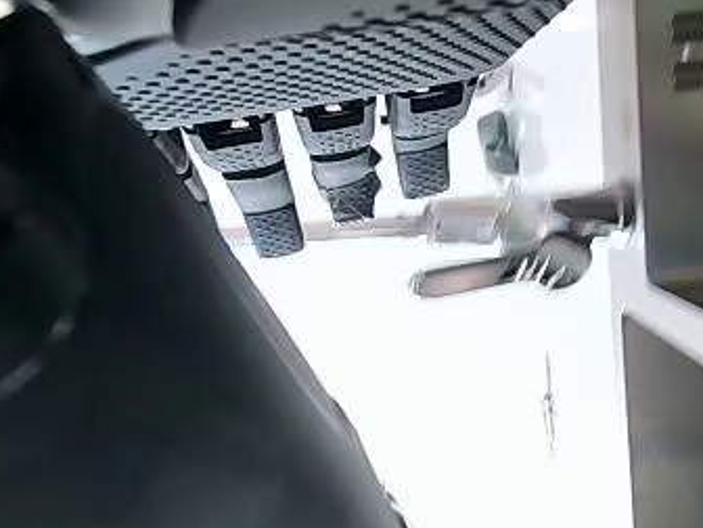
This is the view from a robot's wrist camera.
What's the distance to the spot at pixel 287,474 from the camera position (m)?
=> 0.071 meters, roughly.
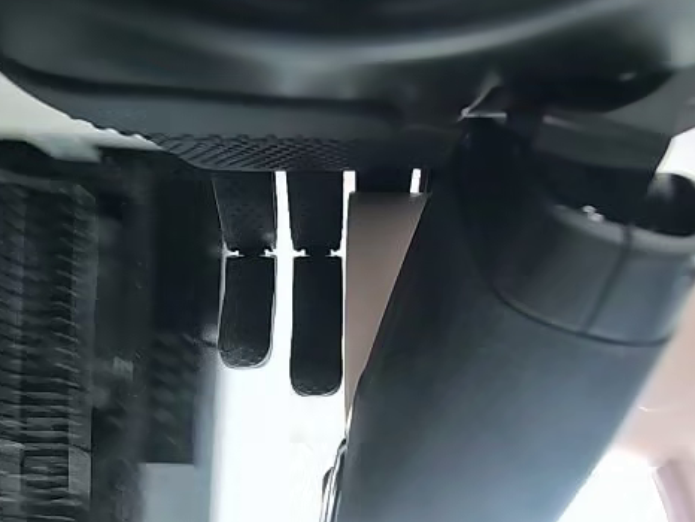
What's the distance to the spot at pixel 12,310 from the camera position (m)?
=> 0.553 meters, roughly.
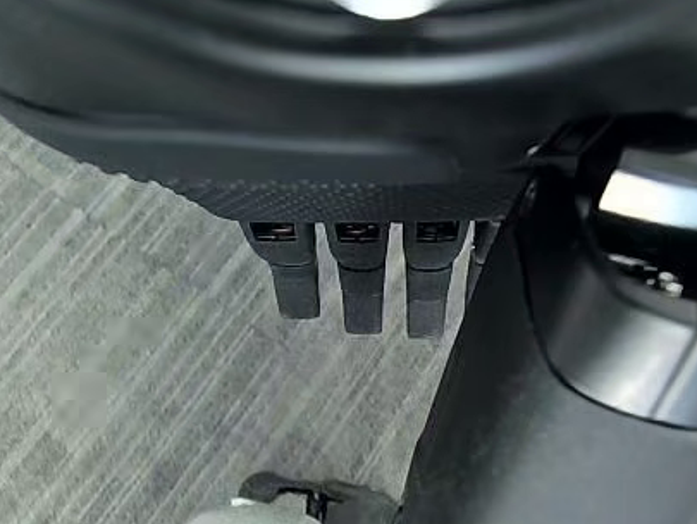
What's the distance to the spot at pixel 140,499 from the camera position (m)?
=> 0.546 meters, roughly.
